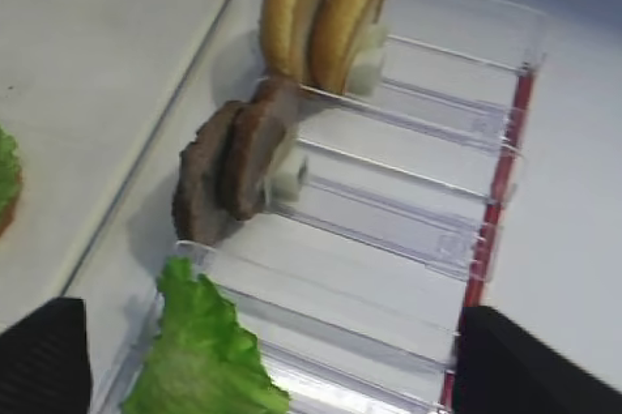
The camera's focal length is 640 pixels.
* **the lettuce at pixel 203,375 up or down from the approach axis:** down
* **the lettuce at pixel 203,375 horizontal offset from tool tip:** 4 centimeters to the left
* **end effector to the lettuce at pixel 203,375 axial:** 15 centimeters
